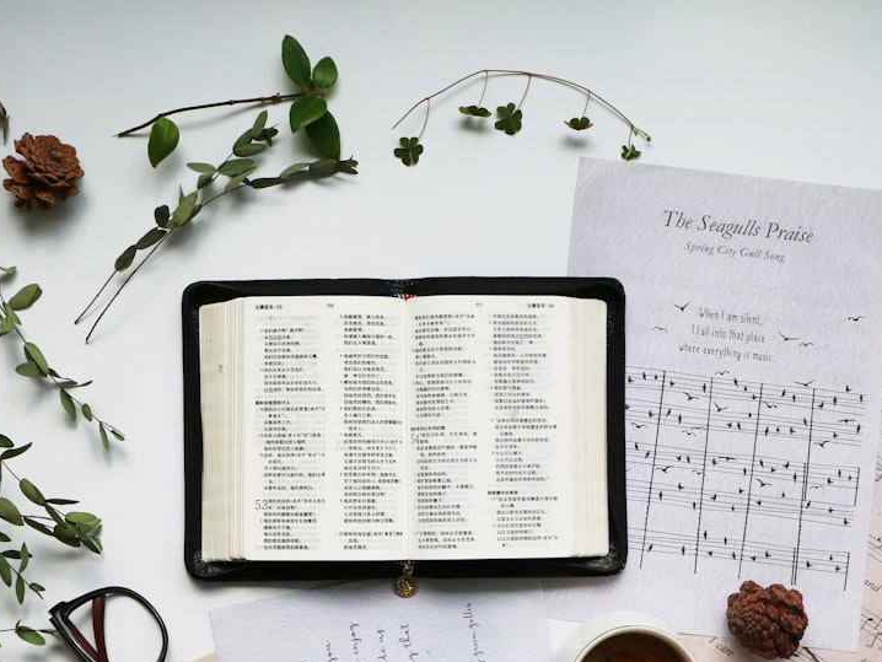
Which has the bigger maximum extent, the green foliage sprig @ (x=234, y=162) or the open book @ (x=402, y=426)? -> the open book
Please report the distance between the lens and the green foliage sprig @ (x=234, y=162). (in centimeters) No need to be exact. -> approx. 74cm
